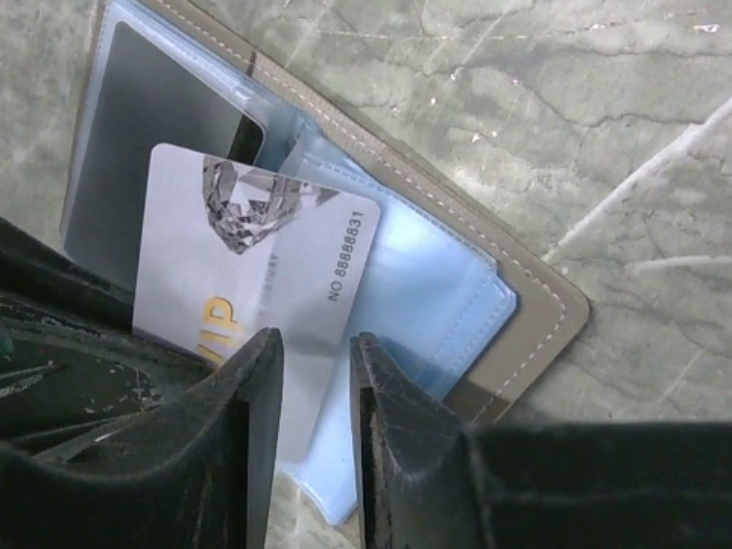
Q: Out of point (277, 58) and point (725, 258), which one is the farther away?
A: point (277, 58)
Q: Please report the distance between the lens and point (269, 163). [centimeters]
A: 14.9
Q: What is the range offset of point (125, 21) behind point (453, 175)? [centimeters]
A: 3.2
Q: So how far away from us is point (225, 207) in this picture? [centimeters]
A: 14.0
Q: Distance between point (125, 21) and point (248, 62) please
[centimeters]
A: 4.1
